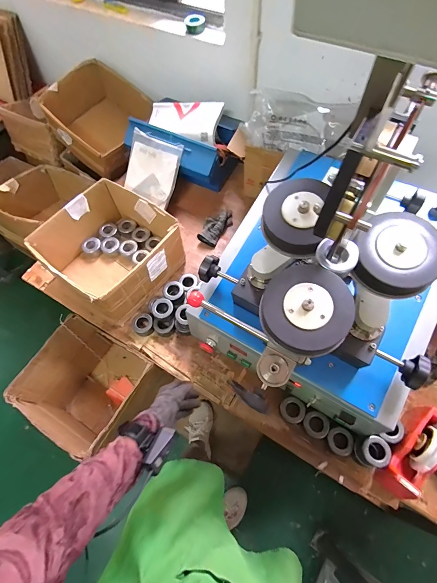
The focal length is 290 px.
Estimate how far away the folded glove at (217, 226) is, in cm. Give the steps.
Opposite edges: (229, 210), (203, 243)
True size ≈ 14.8 cm
Apparent size = sqrt((229 - 203)^2 + (243 - 210)^2) = 42 px
Distance from the camera = focal length * true size / apparent size = 290 * 14.8 / 42 = 102.2 cm
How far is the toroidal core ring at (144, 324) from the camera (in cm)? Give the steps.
Opposite edges: (143, 313), (142, 336)
True size ≈ 6.8 cm
Apparent size = sqrt((143 - 142)^2 + (336 - 313)^2) = 23 px
Distance from the camera = focal length * true size / apparent size = 290 * 6.8 / 23 = 85.7 cm
